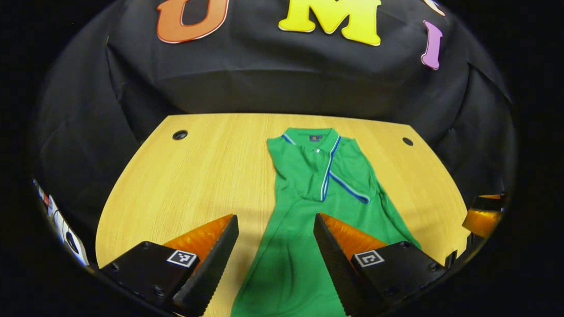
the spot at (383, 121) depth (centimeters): 60.0
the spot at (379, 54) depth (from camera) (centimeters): 39.3
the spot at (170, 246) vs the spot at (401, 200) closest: spot at (170, 246)
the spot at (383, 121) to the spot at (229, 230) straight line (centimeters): 72.7
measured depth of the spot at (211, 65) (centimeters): 42.3
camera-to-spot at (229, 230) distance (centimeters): 11.6
